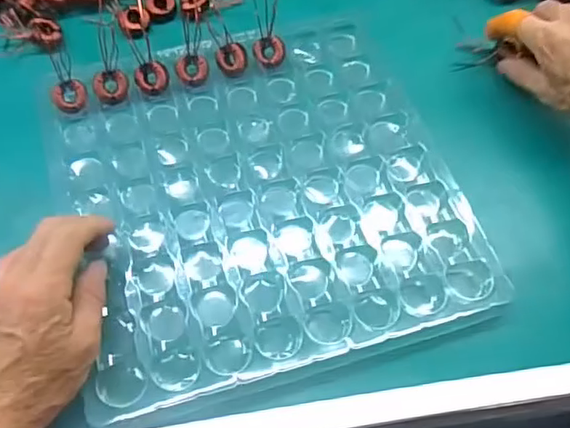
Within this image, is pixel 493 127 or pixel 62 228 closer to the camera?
pixel 62 228

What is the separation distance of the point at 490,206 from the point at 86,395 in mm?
377

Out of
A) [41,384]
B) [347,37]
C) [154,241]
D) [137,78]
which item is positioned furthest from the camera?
[347,37]

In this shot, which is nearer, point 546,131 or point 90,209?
point 90,209

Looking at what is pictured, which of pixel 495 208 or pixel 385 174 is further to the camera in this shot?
pixel 495 208

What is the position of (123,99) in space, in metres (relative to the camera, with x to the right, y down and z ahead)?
(-0.133, -0.095, 0.462)

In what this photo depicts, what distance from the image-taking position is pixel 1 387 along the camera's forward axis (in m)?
0.306

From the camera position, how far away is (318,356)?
0.356 meters

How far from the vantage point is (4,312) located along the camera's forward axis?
12.37 inches

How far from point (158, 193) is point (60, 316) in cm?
13.6

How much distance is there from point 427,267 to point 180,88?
0.795 ft

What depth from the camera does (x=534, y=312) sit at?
0.505 m

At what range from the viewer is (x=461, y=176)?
0.526 meters

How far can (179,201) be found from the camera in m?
0.423

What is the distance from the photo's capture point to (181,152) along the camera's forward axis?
1.471ft

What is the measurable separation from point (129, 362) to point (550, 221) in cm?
37.0

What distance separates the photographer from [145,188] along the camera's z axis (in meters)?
0.430

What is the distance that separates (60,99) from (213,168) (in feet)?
0.446

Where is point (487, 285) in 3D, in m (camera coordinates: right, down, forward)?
(0.138, 0.049, 0.392)

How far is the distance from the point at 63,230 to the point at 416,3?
0.386 m

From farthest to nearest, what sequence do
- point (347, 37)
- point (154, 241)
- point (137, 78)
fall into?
point (347, 37) > point (137, 78) > point (154, 241)

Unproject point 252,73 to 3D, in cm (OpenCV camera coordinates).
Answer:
(-2.7, -11.8, 47.7)

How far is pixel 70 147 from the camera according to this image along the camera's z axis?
447 millimetres
